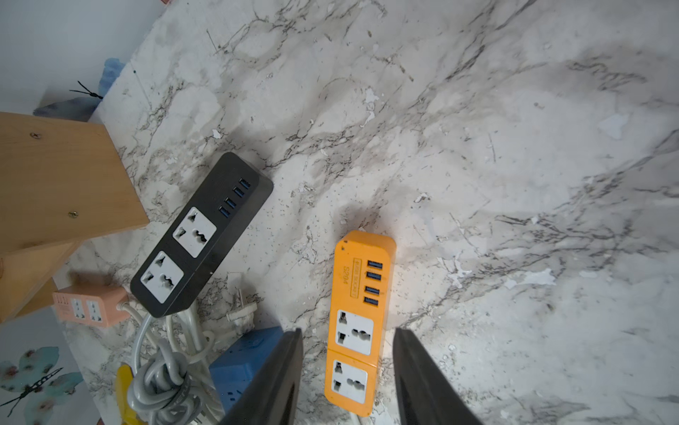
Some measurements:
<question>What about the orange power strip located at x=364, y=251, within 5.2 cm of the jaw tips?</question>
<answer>no</answer>
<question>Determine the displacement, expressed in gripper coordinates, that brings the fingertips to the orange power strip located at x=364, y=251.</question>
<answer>right by 1.8 cm, down by 2.9 cm, forward by 10.1 cm</answer>
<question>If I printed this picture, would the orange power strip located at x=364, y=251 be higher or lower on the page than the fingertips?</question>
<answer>higher</answer>
